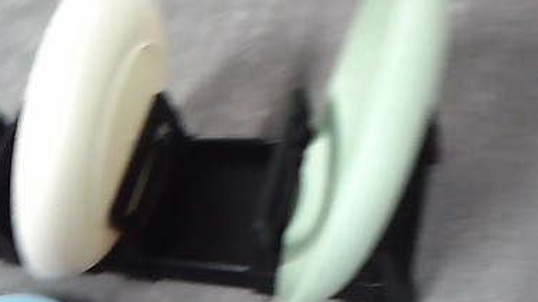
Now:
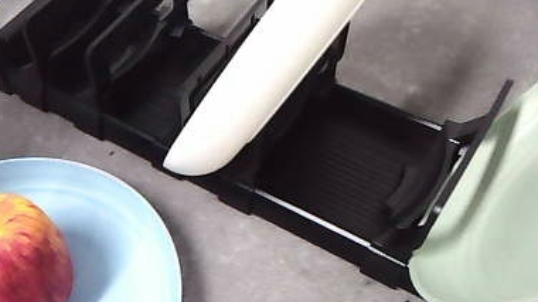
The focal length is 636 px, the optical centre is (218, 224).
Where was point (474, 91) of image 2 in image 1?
[316, 91]
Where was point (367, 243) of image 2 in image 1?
[246, 267]
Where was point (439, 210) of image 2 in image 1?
[289, 215]
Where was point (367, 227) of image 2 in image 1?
[245, 253]
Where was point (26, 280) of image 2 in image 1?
out of view
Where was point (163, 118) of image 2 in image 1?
hidden
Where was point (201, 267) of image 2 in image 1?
out of view
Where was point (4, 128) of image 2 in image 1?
out of view
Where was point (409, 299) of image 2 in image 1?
hidden
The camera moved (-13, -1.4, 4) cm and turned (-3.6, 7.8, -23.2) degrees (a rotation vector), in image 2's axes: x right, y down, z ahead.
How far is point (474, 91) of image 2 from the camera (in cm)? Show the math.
Same point in image 1: (316, 91)
Lens distortion: small
Corrected for the turn = (316, 91) rotated by (3.6, -7.8, 23.2) degrees = (284, 85)
Parallax in x = 284 - 474 = -190 px
Pixels from centre = 284 - 218 = 66 px
Depth = (focal length · move right - pixels from centre · move ahead) / parallax = (636 · (-13) - 66 · 4) / (-190) = (-8268 - 264) / (-190) = -8532 / (-190) = 44.9 cm
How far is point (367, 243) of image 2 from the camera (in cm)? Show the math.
Same point in image 1: (246, 267)
Lens distortion: small
Corrected for the turn = (246, 267) rotated by (3.6, -7.8, 23.2) degrees = (150, 218)
Parallax in x = 150 - 367 = -217 px
Pixels from centre = 150 - 218 = -68 px
Depth = (focal length · move right - pixels from centre · move ahead) / parallax = (636 · (-13) - (-68) · 4) / (-217) = (-8268 - (-272)) / (-217) = -7996 / (-217) = 36.8 cm
